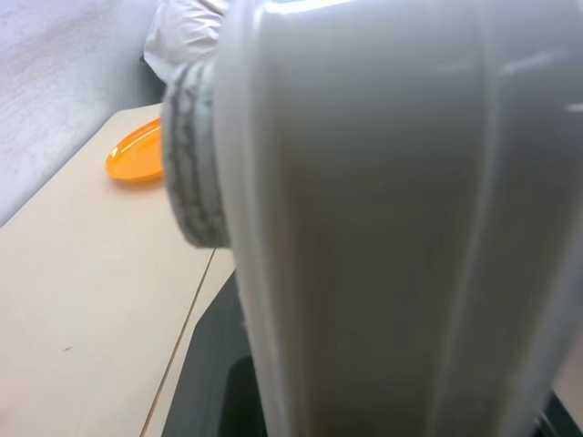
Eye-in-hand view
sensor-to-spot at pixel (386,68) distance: 0.042 metres.
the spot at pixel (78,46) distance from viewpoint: 0.690 metres.
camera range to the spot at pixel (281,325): 0.051 metres.
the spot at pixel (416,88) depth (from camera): 0.042 metres.
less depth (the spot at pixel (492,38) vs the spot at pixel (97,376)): The spot at pixel (492,38).
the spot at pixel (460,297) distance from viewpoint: 0.049 metres.
